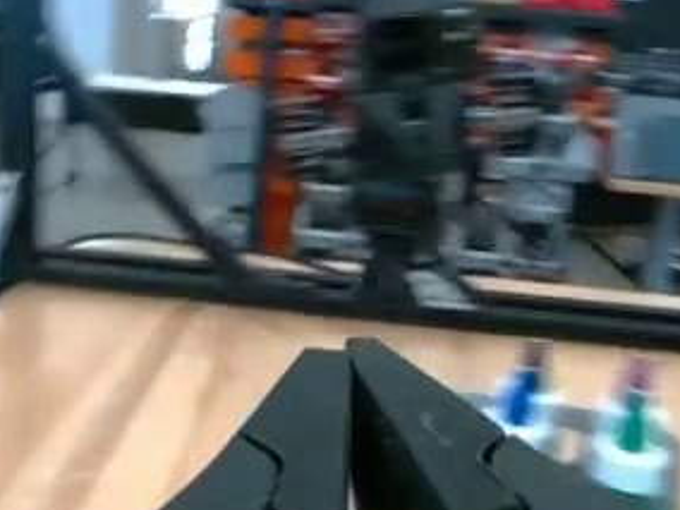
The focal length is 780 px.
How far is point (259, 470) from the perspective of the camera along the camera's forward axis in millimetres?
68

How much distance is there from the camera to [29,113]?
688 mm

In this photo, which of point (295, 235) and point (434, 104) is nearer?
point (434, 104)

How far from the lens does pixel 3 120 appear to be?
0.69 metres

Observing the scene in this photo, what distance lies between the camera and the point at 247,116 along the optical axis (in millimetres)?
2572

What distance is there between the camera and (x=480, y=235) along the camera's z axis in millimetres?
2289

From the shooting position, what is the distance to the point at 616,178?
7.289 feet

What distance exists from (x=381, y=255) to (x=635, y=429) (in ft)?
1.41

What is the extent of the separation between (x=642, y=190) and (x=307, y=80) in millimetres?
1004

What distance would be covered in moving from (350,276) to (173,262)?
7.13 inches

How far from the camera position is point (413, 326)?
0.73 m

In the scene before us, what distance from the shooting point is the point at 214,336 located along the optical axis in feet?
2.16

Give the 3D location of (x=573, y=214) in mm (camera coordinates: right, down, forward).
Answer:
(667, -120, 2315)

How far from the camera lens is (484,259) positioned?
2.27m

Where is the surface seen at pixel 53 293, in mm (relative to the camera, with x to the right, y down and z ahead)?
(-273, 36, 720)

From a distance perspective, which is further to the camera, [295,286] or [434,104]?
[295,286]

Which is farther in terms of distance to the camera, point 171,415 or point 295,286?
point 295,286

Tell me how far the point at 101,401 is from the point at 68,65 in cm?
32.4

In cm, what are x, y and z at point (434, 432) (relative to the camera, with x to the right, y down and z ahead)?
(0.9, 1.7, 7.7)

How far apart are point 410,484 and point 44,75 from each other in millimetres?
692

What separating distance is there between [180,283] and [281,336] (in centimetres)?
12.3

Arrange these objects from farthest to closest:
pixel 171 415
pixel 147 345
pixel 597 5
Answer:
pixel 597 5, pixel 147 345, pixel 171 415

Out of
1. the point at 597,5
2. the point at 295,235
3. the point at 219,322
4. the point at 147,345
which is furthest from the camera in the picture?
the point at 295,235
